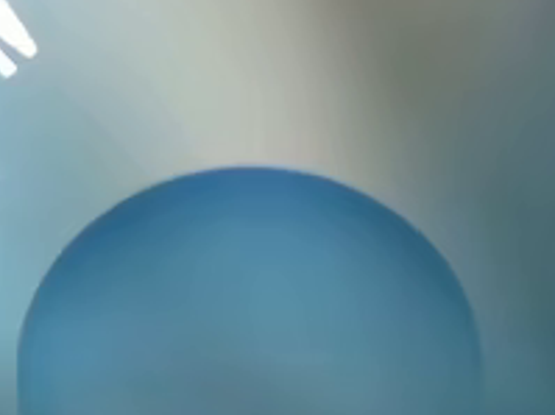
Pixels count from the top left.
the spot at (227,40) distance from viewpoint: 0.07 m.
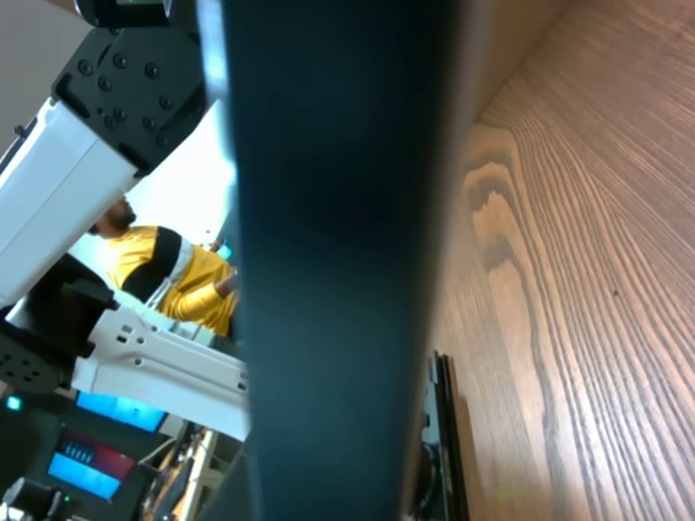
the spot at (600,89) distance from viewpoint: 0.54 m.
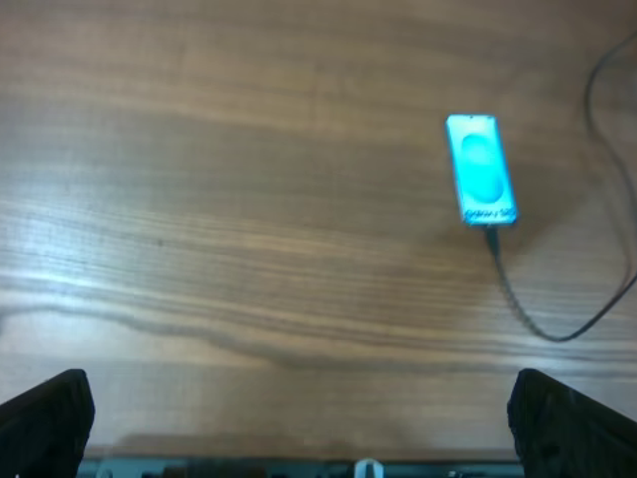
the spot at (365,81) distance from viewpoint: 0.55 m.
